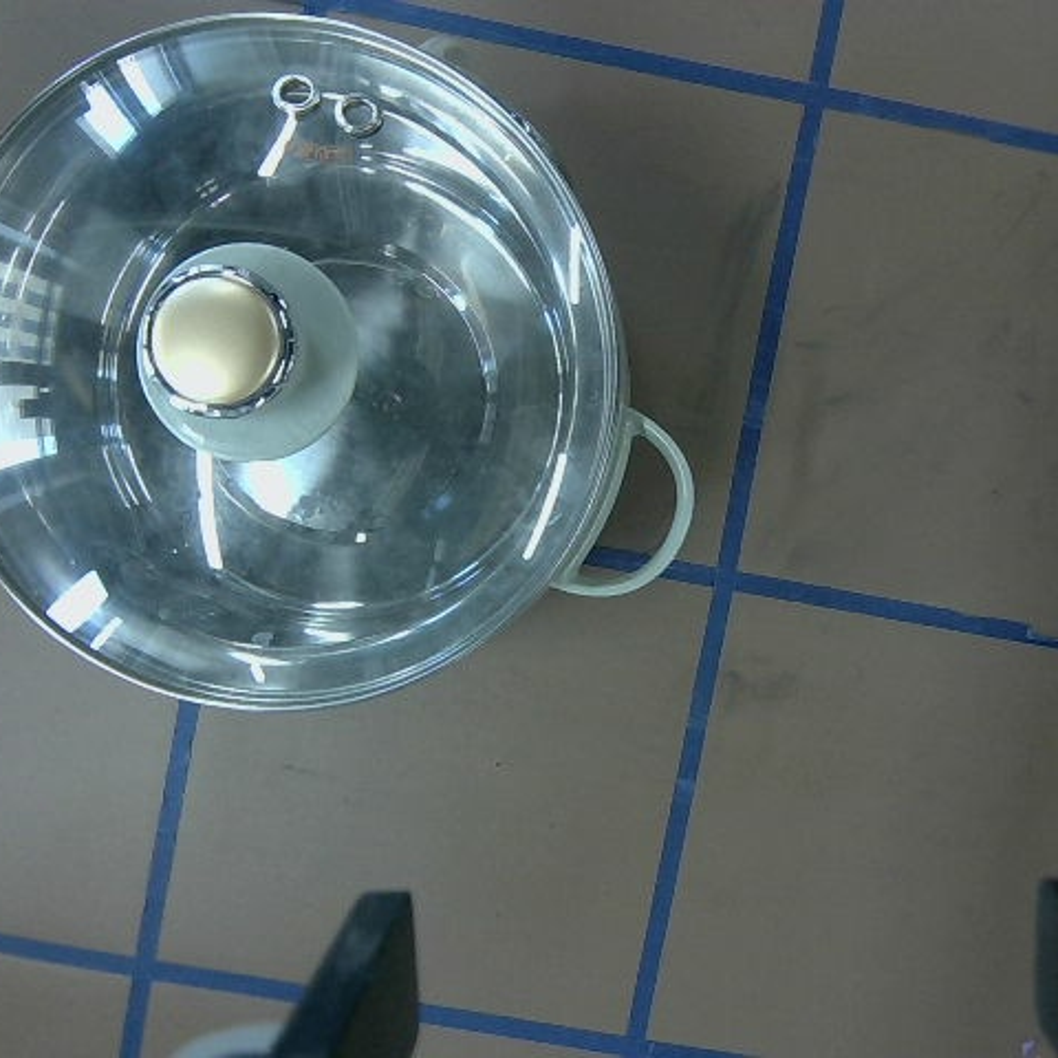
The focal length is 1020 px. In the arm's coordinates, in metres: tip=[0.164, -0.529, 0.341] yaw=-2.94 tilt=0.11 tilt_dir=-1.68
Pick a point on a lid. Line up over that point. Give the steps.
Lid: pixel (375, 488)
Where the gripper would land: (647, 655)
Error right in the picture ≈ -0.117 m
Error up in the picture ≈ 0.081 m
Picture right, in the arm's axes = (cos(yaw), sin(yaw)) = (cos(-2.94), sin(-2.94)) = (-0.980, -0.200)
Picture up, in the arm's axes = (-sin(yaw), cos(yaw)) = (0.200, -0.980)
Move = error right × picture right + error up × picture up = -0.117 × (-0.980, -0.200) + 0.081 × (0.200, -0.980) = (0.131, -0.056) m
New position = tip + move = (0.164, -0.529) + (0.131, -0.056) = (0.295, -0.585) m
Length of the move = √(0.131² + (-0.056)²) = 0.142 m
Lined up before the move (within 0.02 m)? 0.142 ≥ 0.02, so no
